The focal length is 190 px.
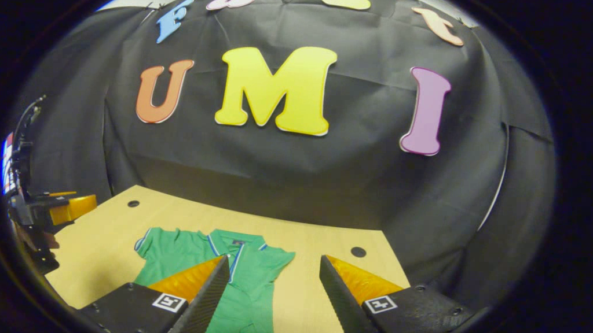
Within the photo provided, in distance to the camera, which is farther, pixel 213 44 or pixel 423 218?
pixel 423 218

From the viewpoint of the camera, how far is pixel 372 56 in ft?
1.424

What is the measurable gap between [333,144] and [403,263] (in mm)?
635

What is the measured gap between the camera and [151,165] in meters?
0.590

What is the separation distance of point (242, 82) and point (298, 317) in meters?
0.696

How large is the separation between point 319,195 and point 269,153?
0.214 m

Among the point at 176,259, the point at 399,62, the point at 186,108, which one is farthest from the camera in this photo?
the point at 186,108

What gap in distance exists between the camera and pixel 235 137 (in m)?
0.533

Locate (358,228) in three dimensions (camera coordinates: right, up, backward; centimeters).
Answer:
(24.1, -25.7, -63.8)

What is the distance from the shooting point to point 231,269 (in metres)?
0.356

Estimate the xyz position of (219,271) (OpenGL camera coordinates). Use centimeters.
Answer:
(-5.4, -8.6, -10.6)

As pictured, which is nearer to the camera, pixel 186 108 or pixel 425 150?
pixel 425 150

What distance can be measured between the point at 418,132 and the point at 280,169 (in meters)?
0.442

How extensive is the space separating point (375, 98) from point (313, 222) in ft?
1.676

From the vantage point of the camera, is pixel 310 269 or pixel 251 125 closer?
pixel 310 269

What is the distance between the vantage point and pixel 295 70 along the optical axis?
1.528 ft

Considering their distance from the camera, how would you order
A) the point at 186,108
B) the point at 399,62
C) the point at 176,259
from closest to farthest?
the point at 176,259 → the point at 399,62 → the point at 186,108

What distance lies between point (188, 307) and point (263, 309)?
322mm

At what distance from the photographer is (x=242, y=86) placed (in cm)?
49.0

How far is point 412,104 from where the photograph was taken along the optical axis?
44.2 cm

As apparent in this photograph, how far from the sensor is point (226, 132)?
0.532m

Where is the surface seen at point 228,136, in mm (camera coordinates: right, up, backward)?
(-205, 108, -533)

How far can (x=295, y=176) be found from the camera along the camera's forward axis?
0.552m
